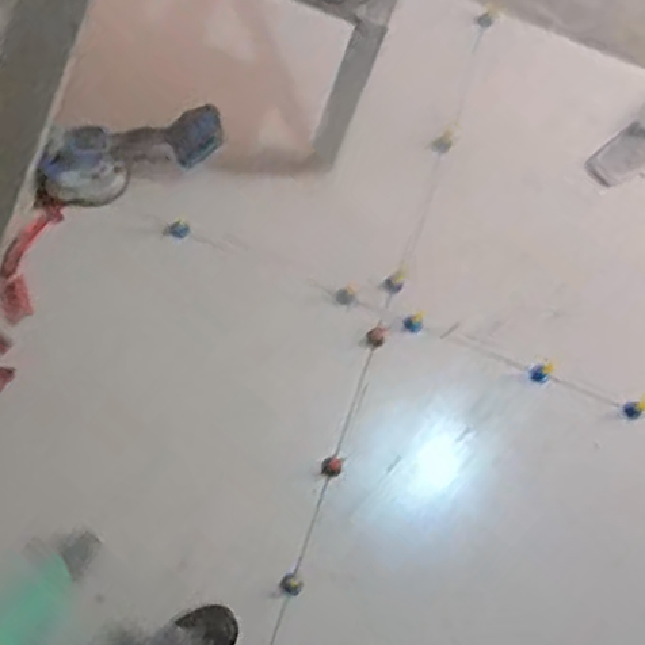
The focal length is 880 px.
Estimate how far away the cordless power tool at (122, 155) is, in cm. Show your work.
Opposite edges: (35, 175), (221, 144)
Physical size across the view: about 32.5 cm
Size in the image = sqrt((221 - 35)^2 + (175 - 144)^2) = 189 px
Distance = focal length * physical size / size in the image = 880 * 32.5 / 189 = 151.3 cm
